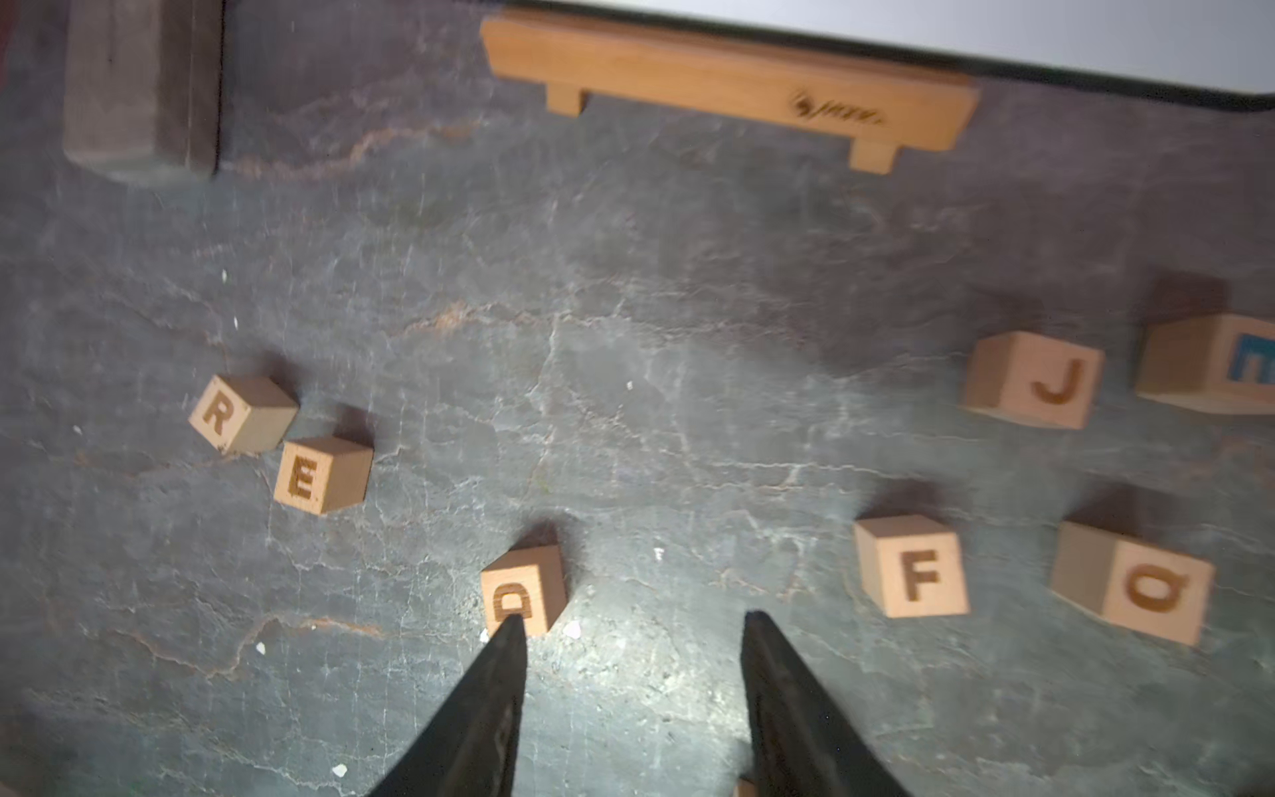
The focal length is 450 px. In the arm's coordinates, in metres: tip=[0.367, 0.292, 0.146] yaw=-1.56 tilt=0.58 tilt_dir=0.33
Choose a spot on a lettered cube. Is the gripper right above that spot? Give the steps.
Lettered cube: pixel (1131, 582)
Going straight down, the gripper lands at: (685, 523)
Gap right in the image: about 0.166 m
Gap up in the image: about -0.009 m
Image right, in the arm's axes = (cos(yaw), sin(yaw)) = (cos(-1.56), sin(-1.56)) = (0.011, -1.000)
Image up, in the arm's axes = (-sin(yaw), cos(yaw)) = (1.000, 0.011)
Move = gap right * image right + gap up * image up = 0.166 * (0.011, -1.000) + (-0.009) * (1.000, 0.011) = (-0.007, -0.166) m
Target = tip + move = (0.367, 0.292) + (-0.007, -0.166) = (0.360, 0.126) m
Length of the move = sqrt((-0.007)^2 + (-0.166)^2) = 0.166 m
Lined up (within 0.02 m)? 0.166 >= 0.02, so no
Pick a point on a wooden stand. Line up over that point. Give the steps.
Wooden stand: pixel (892, 106)
Going straight down, the gripper lands at: (685, 523)
Gap right in the image: about 0.080 m
Gap up in the image: about 0.151 m
Image right, in the arm's axes = (cos(yaw), sin(yaw)) = (cos(-1.56), sin(-1.56)) = (0.011, -1.000)
Image up, in the arm's axes = (-sin(yaw), cos(yaw)) = (1.000, 0.011)
Move = gap right * image right + gap up * image up = 0.080 * (0.011, -1.000) + 0.151 * (1.000, 0.011) = (0.152, -0.078) m
Target = tip + move = (0.367, 0.292) + (0.152, -0.078) = (0.519, 0.214) m
Length of the move = sqrt(0.152^2 + (-0.078)^2) = 0.171 m
Already lined up (within 0.02 m)? 0.171 >= 0.02, so no
